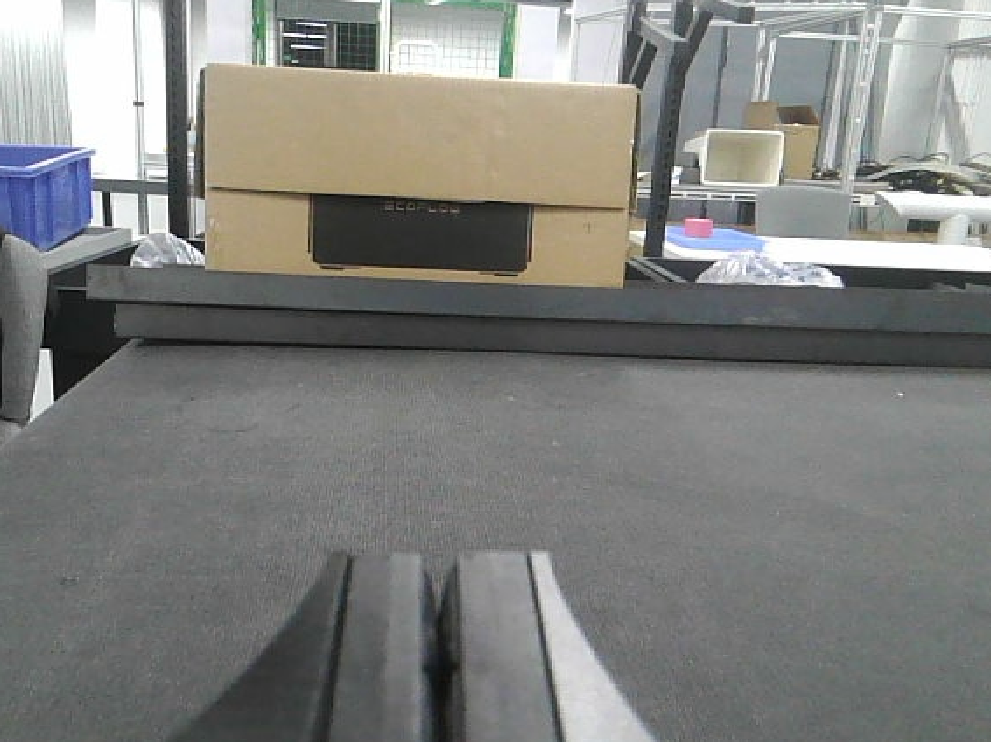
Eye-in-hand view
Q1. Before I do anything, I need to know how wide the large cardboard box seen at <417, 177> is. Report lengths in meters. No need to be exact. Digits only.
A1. 0.22

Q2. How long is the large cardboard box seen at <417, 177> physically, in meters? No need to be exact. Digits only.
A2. 0.47

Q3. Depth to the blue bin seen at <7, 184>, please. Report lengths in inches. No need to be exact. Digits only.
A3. 58

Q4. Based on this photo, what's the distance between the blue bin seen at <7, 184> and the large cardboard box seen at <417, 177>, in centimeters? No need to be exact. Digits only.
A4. 89

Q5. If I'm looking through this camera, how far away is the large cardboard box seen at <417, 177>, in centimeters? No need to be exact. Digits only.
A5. 94

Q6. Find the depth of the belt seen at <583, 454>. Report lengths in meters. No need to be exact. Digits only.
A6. 0.64

